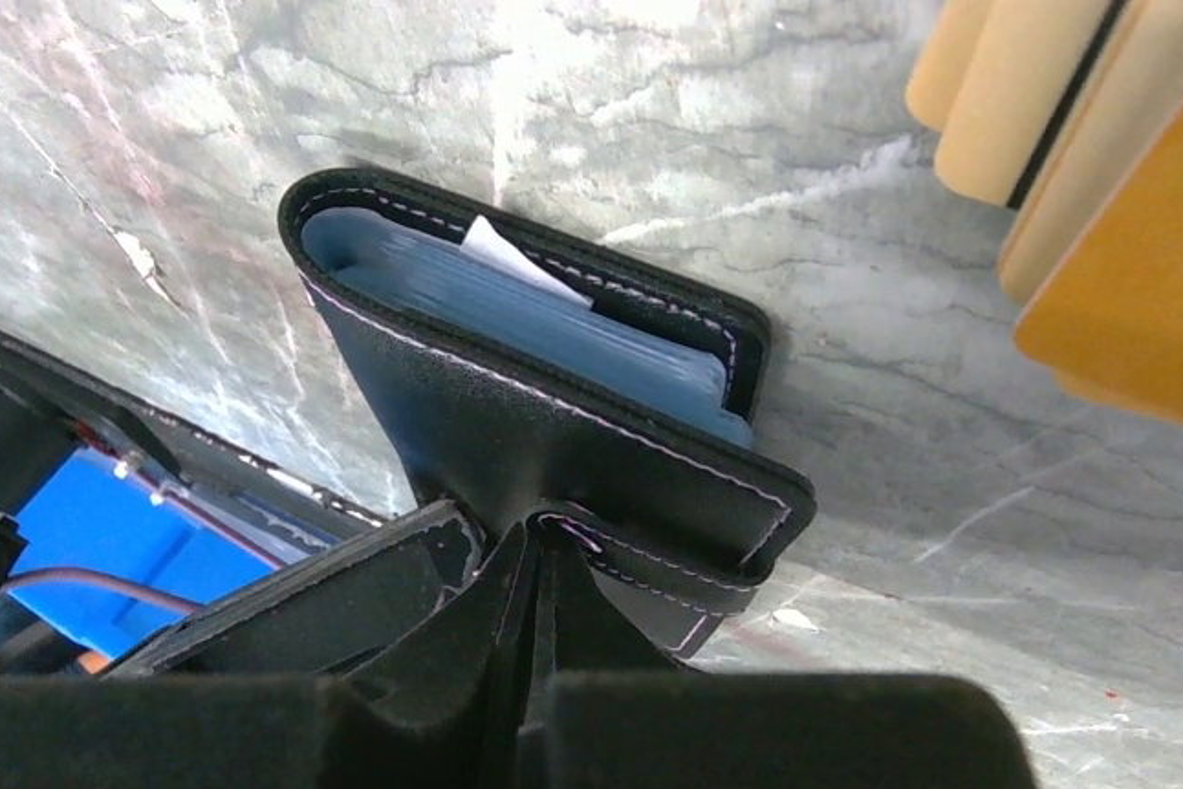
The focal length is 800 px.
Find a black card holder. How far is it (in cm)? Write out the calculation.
Position in the image: (683, 511)
Opposite edges: (302, 278), (814, 505)
Span in pixels = sqrt((814 - 302)^2 + (505 - 278)^2) = 560 px
Physical span ≈ 7.6 cm
Distance = focal length * physical span / span in pixels = 800 * 7.6 / 560 = 10.9 cm
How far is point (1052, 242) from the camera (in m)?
0.059
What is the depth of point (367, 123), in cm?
10.5
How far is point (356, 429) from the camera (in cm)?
22.0
